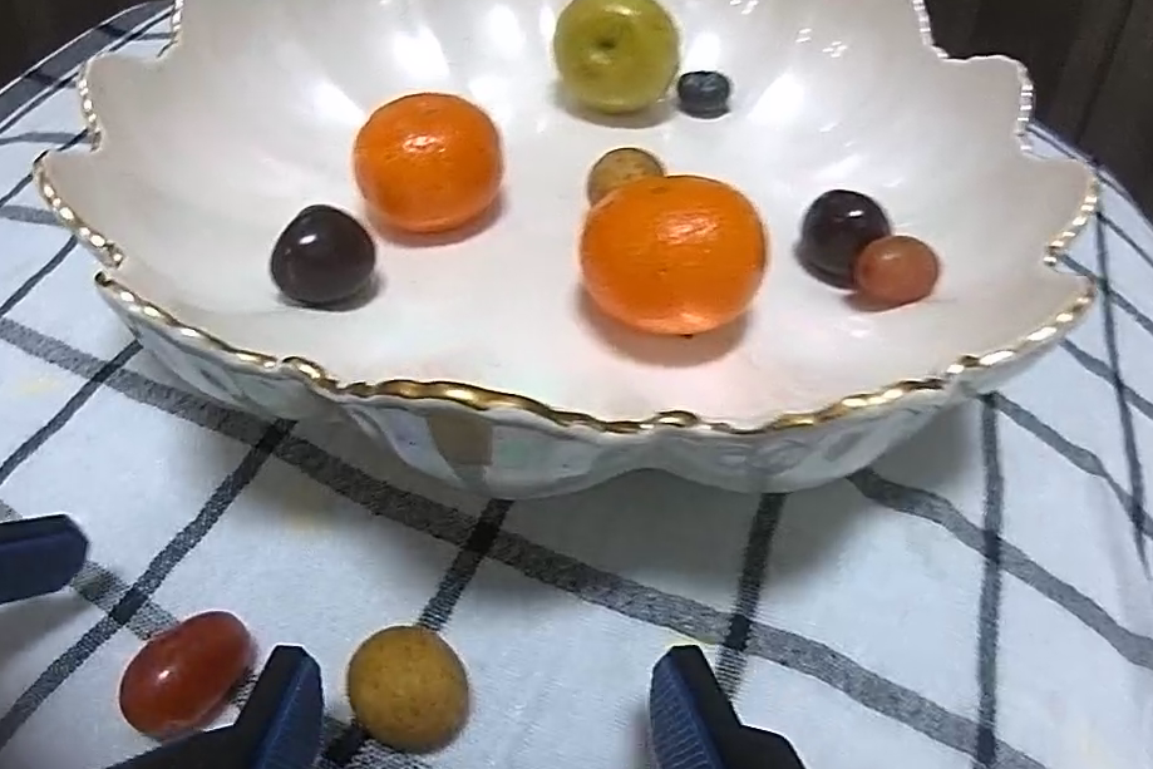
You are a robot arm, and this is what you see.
> In a left-right flipped copy of this picture, which side would the small round yellow-brown fruit at x=408, y=679 be on relative to the red fruit at x=185, y=668, left or right?
A. right B. left
B
> If this photo were flipped top-to-bottom, which side of the red fruit at x=185, y=668 would the small round yellow-brown fruit at x=408, y=679 be on: right or left?
A. left B. right
B
